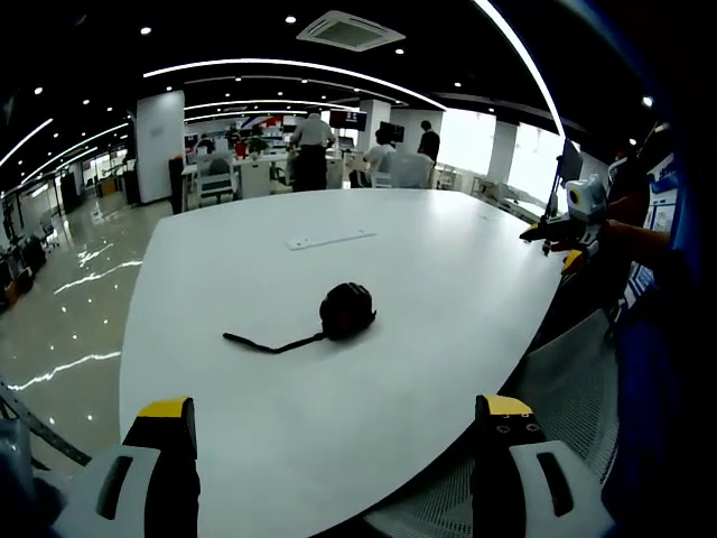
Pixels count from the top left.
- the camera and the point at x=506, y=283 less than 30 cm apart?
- nope
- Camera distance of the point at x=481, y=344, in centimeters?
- 39.5 cm
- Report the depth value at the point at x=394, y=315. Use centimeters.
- 44.9 cm
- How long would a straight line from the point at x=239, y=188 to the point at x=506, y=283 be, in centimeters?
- 355.4 cm
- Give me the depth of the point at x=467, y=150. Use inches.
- 185.5 in
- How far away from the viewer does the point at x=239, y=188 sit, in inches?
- 122.4 in
